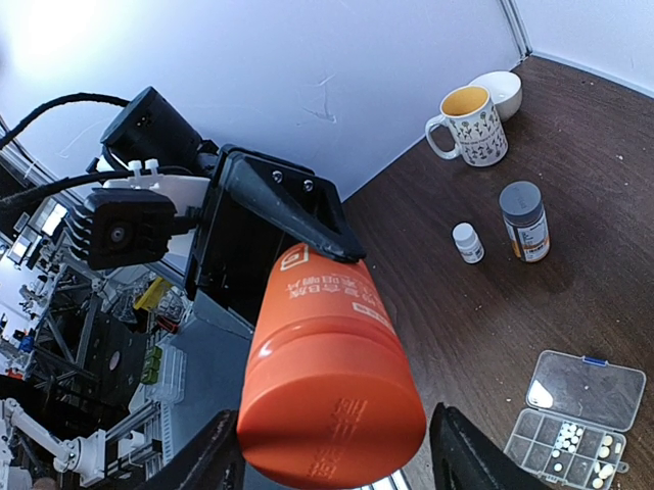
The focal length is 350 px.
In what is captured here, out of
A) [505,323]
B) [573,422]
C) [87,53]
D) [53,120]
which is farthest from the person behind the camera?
[53,120]

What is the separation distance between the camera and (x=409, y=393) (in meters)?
0.077

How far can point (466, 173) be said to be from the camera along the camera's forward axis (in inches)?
22.57

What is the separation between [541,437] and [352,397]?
0.351 m

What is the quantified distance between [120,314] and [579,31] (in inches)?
55.36

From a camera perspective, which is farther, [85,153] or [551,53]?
[551,53]

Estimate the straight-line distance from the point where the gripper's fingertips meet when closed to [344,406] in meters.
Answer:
0.022

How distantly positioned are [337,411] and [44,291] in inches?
166.08

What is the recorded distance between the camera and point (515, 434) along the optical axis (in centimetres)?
30.7

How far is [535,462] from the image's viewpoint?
273 millimetres

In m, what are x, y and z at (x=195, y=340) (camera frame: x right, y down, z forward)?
(-0.322, 0.232, 0.755)

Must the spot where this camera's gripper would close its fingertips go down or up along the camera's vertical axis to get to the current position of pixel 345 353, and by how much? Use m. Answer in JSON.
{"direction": "up", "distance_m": 0.028}

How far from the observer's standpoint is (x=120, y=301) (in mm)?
975

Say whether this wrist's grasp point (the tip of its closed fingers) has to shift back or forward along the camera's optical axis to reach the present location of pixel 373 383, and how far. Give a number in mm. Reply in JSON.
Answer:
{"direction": "back", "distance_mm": 17}

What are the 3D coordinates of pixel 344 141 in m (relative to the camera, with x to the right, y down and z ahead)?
(0.027, -0.214, 0.715)

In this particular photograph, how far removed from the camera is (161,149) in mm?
221

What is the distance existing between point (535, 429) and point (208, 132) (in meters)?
0.697

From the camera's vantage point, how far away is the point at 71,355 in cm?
274.7

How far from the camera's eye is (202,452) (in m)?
0.068

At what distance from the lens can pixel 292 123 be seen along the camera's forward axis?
66.0cm

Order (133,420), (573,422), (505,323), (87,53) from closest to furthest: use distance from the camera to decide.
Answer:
(573,422) < (505,323) < (87,53) < (133,420)

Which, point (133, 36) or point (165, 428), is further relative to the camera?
point (165, 428)

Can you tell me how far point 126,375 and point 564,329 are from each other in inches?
126.81

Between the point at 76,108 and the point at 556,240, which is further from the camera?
the point at 76,108

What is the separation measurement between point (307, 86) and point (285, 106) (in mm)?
58

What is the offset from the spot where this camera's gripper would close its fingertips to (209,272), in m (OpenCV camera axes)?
(-0.073, -0.037, 0.101)

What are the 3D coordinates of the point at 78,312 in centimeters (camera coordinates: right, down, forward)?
(-315.9, 87.9, 345.9)
